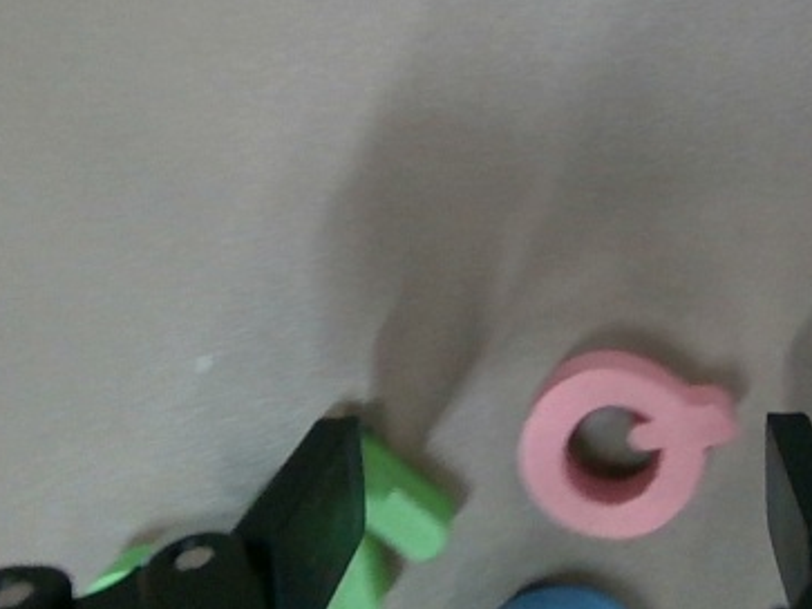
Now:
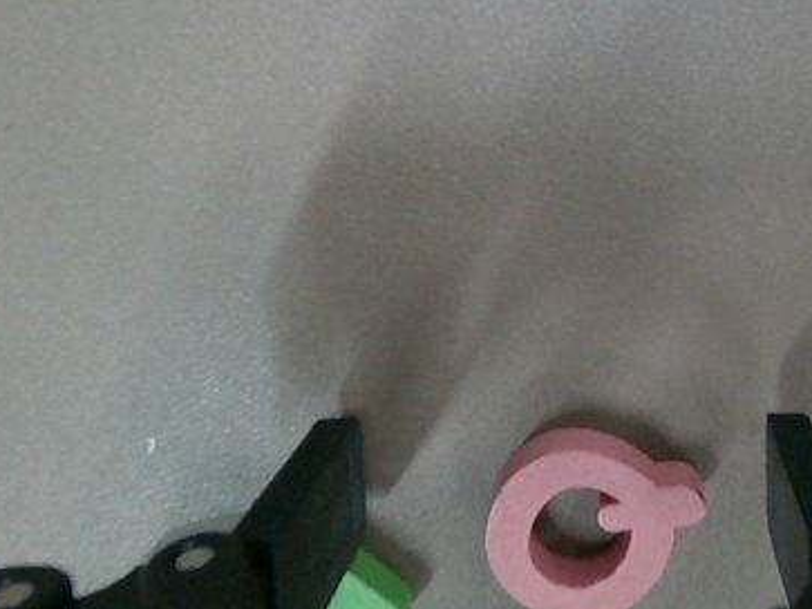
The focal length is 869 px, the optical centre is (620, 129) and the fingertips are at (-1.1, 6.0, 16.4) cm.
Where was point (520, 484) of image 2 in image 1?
[555, 402]
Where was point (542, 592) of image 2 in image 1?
[576, 509]
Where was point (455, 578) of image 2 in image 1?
[493, 495]
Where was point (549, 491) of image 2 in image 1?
[583, 409]
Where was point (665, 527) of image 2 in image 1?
[697, 446]
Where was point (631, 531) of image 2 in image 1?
[664, 450]
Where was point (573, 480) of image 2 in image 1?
[607, 398]
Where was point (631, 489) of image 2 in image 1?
[664, 408]
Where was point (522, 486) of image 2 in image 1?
[556, 405]
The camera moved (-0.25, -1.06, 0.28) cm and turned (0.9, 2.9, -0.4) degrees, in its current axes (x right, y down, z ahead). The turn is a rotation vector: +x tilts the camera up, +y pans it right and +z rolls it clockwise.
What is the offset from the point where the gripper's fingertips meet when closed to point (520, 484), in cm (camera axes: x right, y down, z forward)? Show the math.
Match in image 1: (555, 402)
Lens distortion: small
Corrected for the turn = (555, 402) rotated by (-0.9, -2.9, 0.4) degrees = (508, 418)
Disparity in y = 418 - 484 = -66 px
Pixels from centre = 418 - 129 = 289 px
Depth = (focal length × move down - pixels from centre × move ahead) / disparity = (869 × (-1.06) - 289 × 0.28) / (-66) = (-921.14 - 80.92) / (-66) = -1002.06 / (-66) = 15.2 cm
Right of the camera = (x - centre x) × depth / focal length = (520 - 620) × 15.2 / 869 = -1.7 cm
Down from the camera = (y - centre y) × depth / focal length = (484 - 129) × 15.2 / 869 = 6.2 cm
Offset = (right, down, depth) - fingertips = (-1.7, 6.2, 15.2) - (-1.1, 6.0, 16.4) = (-0.6, 0.2, -1.2) cm
Between the fingers? yes
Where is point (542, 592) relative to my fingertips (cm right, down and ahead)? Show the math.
Match in image 1: (576, 509)
Lens distortion: small
Corrected for the turn = (576, 509) rotated by (-0.9, -2.9, 0.4) degrees = (529, 526)
Disparity in y = 526 - 592 = -66 px
Pixels from centre = 526 - 129 = 397 px
Depth = (focal length × move down - pixels from centre × move ahead) / disparity = (869 × (-1.06) - 397 × 0.28) / (-66) = (-921.14 - 111.16) / (-66) = -1032.3 / (-66) = 15.6 cm
Right of the camera = (x - centre x) × depth / focal length = (542 - 620) × 15.6 / 869 = -1.4 cm
Down from the camera = (y - centre y) × depth / focal length = (592 - 129) × 15.6 / 869 = 8.3 cm
Offset = (right, down, depth) - fingertips = (-1.4, 8.3, 15.6) - (-1.1, 6.0, 16.4) = (-0.3, 2.3, -0.8) cm
Between the fingers? no
